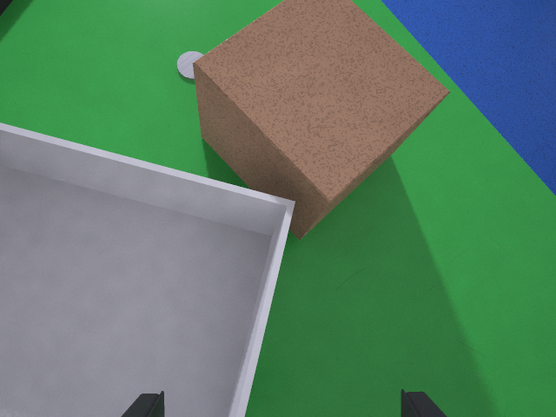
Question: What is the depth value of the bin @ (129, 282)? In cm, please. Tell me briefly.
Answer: Looks like 24.9 cm.

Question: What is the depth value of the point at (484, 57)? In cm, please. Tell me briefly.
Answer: Looks like 128.3 cm.

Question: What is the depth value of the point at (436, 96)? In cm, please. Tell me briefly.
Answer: Looks like 21.8 cm.

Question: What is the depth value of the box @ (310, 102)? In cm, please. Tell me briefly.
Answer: Looks like 20.8 cm.

